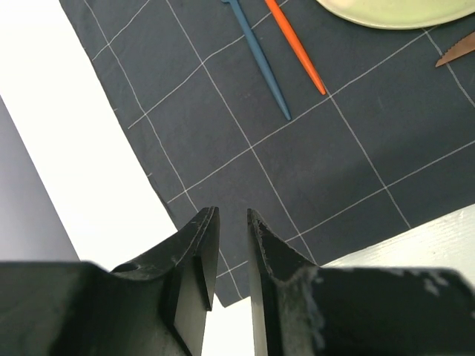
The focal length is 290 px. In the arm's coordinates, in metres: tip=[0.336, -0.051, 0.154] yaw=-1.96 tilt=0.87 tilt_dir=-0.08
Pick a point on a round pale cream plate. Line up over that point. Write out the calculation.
Round pale cream plate: pixel (380, 14)
Going straight down, the gripper lands at: (286, 188)
Gap right in the picture: about 0.077 m
Gap up in the picture: about 0.147 m
Picture right, in the arm's axes = (cos(yaw), sin(yaw)) = (cos(-1.96), sin(-1.96)) = (-0.379, -0.925)
Picture up, in the arm's axes = (-sin(yaw), cos(yaw)) = (0.925, -0.379)
Move = gap right * picture right + gap up * picture up = 0.077 * (-0.379, -0.925) + 0.147 * (0.925, -0.379) = (0.107, -0.127) m
New position = tip + move = (0.336, -0.051) + (0.107, -0.127) = (0.443, -0.178) m
Distance to move = sqrt(0.107^2 + (-0.127)^2) = 0.166 m
Already lined up (within 0.02 m)? 0.166 >= 0.02, so no
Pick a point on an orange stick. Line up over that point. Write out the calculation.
Orange stick: pixel (283, 22)
Going straight down, the gripper lands at: (286, 188)
Gap right in the picture: about -0.004 m
Gap up in the picture: about 0.153 m
Picture right, in the arm's axes = (cos(yaw), sin(yaw)) = (cos(-1.96), sin(-1.96)) = (-0.379, -0.925)
Picture up, in the arm's axes = (-sin(yaw), cos(yaw)) = (0.925, -0.379)
Move = gap right * picture right + gap up * picture up = -0.004 * (-0.379, -0.925) + 0.153 * (0.925, -0.379) = (0.143, -0.054) m
New position = tip + move = (0.336, -0.051) + (0.143, -0.054) = (0.479, -0.105) m
Distance to move = sqrt(0.143^2 + (-0.054)^2) = 0.153 m
Already lined up (within 0.02 m)? 0.153 >= 0.02, so no
